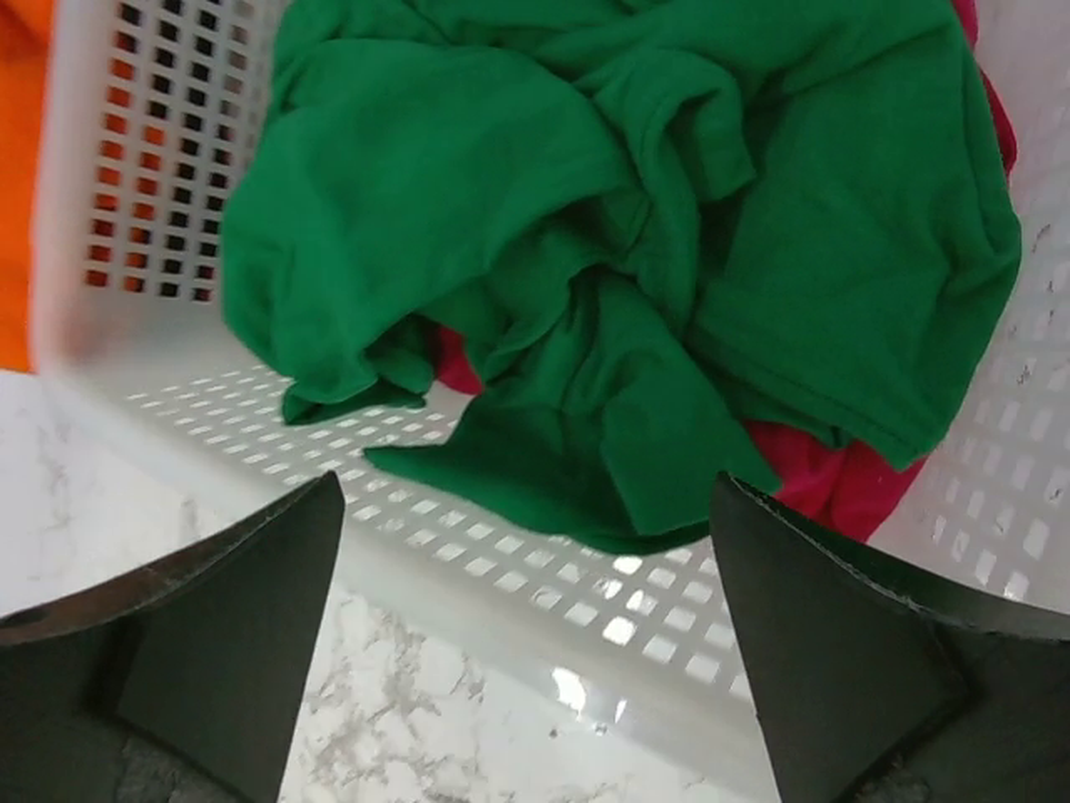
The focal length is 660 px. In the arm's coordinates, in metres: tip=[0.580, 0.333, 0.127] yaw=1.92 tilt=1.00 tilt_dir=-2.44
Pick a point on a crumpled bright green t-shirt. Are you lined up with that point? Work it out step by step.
Crumpled bright green t-shirt: at (636, 251)
Where the gripper would land if lowered straight down: (591, 481)
Gap right in the image ≈ 0.016 m
Gap up in the image ≈ 0.062 m
Image right, in the arm's axes = (cos(yaw), sin(yaw)) = (cos(1.92), sin(1.92)) = (-0.342, 0.940)
Image up, in the arm's axes = (-sin(yaw), cos(yaw)) = (-0.940, -0.342)
Move = gap right × image right + gap up × image up = 0.016 × (-0.342, 0.940) + 0.062 × (-0.940, -0.342) = (-0.064, -0.006) m
Target = tip + move = (0.580, 0.333) + (-0.064, -0.006) = (0.516, 0.327) m
Distance to move = √((-0.064)² + (-0.006)²) = 0.064 m
Lined up (within 0.02 m)? 0.064 ≥ 0.02, so no
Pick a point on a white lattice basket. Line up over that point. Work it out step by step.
White lattice basket: at (552, 586)
Where the gripper would land if lowered straight down: (591, 481)
Gap right in the image ≈ -0.004 m
Gap up in the image ≈ -0.026 m
Image right, in the arm's axes = (cos(yaw), sin(yaw)) = (cos(1.92), sin(1.92)) = (-0.342, 0.940)
Image up, in the arm's axes = (-sin(yaw), cos(yaw)) = (-0.940, -0.342)
Move = gap right × image right + gap up × image up = -0.004 × (-0.342, 0.940) + (-0.026) × (-0.940, -0.342) = (0.026, 0.005) m
Target = tip + move = (0.580, 0.333) + (0.026, 0.005) = (0.606, 0.338) m
Distance to move = √(0.026² + 0.005²) = 0.026 m
Lined up before moving (within 0.02 m)? 0.026 ≥ 0.02, so no
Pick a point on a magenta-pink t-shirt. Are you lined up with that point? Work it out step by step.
Magenta-pink t-shirt: at (838, 477)
Where the gripper would land if lowered straight down: (591, 481)
Gap right in the image ≈ 0.063 m
Gap up in the image ≈ 0.001 m
Image right, in the arm's axes = (cos(yaw), sin(yaw)) = (cos(1.92), sin(1.92)) = (-0.342, 0.940)
Image up, in the arm's axes = (-sin(yaw), cos(yaw)) = (-0.940, -0.342)
Move = gap right × image right + gap up × image up = 0.063 × (-0.342, 0.940) + 0.001 × (-0.940, -0.342) = (-0.022, 0.059) m
Target = tip + move = (0.580, 0.333) + (-0.022, 0.059) = (0.558, 0.392) m
Distance to move = √((-0.022)² + 0.059²) = 0.063 m
Lined up (within 0.02 m)? 0.063 ≥ 0.02, so no
